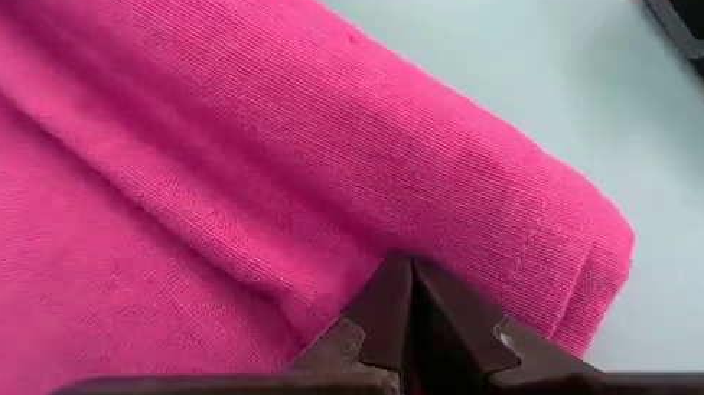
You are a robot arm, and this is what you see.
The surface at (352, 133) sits 0.104 m from the camera.
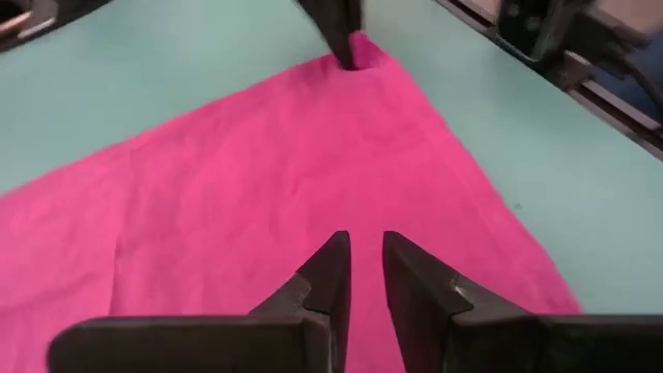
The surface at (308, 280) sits 0.072 m from the camera.
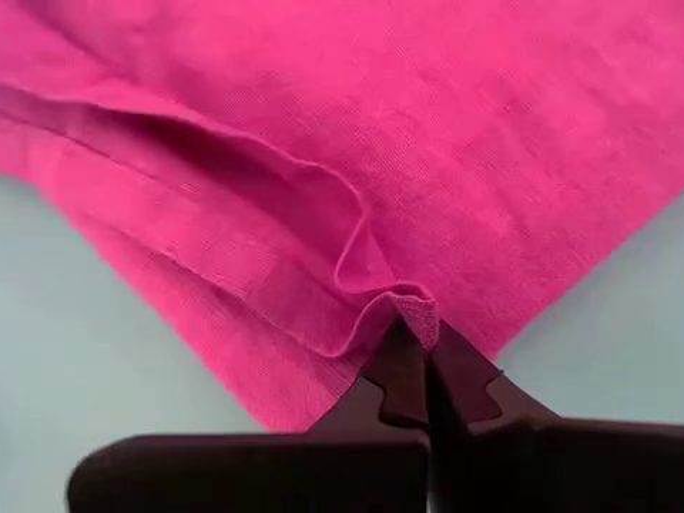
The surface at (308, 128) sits 0.128 m from the camera.
